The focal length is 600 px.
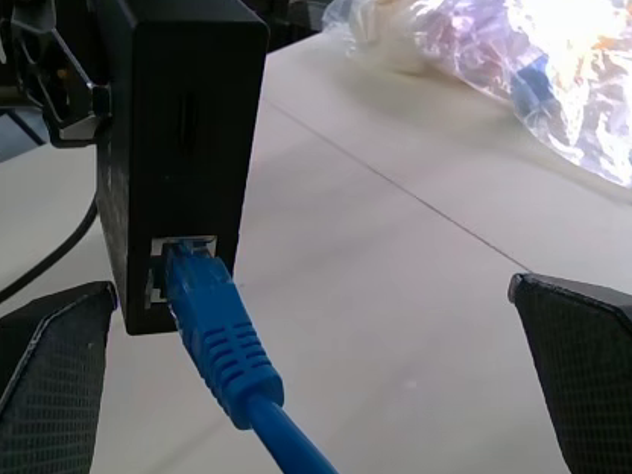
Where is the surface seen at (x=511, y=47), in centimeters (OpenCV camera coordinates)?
(13.9, -13.5, 45.1)

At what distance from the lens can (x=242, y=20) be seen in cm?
10.2

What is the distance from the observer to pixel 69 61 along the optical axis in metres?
0.120

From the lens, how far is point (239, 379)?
0.307 feet

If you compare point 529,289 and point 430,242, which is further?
point 430,242

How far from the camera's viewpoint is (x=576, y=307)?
0.087 metres

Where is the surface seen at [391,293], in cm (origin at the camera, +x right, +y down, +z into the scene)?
(4.1, 3.2, 33.8)

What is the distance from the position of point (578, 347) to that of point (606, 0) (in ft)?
1.469

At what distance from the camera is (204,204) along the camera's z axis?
0.118 meters

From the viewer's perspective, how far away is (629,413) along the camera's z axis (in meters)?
0.073

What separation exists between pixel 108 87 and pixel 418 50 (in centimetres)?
43.4

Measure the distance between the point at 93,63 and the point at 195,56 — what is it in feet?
0.100

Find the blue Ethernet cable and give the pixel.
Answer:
[240, 362]

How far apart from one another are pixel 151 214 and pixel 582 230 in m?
0.302

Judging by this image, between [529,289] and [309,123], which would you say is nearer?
[529,289]

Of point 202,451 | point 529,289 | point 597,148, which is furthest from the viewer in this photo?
point 597,148

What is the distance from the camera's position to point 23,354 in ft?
0.218

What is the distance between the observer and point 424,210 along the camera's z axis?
396 mm
